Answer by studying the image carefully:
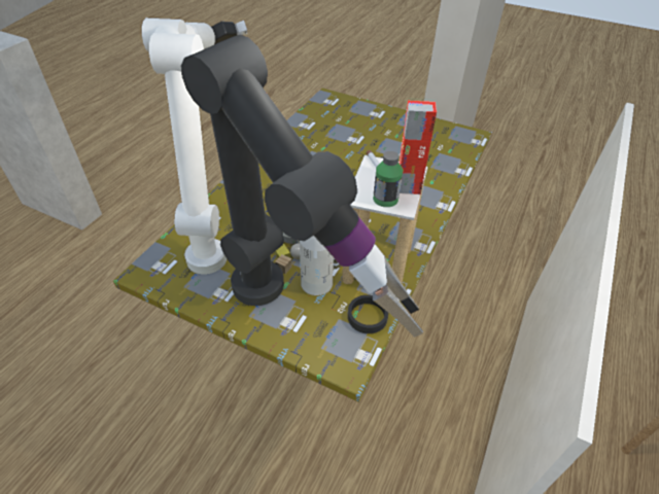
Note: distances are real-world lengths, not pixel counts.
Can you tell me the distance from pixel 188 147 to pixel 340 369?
21.89 inches

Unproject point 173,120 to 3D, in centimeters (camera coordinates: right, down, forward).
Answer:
(-31.4, -25.4, 97.7)

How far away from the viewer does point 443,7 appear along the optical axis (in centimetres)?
204.1

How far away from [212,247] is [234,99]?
504 millimetres

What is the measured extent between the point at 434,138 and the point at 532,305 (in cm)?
76.0

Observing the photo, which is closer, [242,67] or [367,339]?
[242,67]

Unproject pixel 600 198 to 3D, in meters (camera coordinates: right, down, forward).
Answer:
(0.703, -0.127, 1.257)

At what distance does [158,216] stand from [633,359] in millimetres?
2195

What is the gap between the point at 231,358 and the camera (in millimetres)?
1867

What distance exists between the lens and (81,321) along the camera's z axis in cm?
197.6

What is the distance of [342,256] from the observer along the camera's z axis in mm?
726

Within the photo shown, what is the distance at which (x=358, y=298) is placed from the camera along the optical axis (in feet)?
3.637

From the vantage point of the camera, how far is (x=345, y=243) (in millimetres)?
711

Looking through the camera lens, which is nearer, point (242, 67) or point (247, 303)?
point (242, 67)

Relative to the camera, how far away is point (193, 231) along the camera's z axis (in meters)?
1.092

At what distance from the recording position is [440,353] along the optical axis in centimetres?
190.0

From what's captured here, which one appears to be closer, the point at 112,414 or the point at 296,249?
the point at 296,249
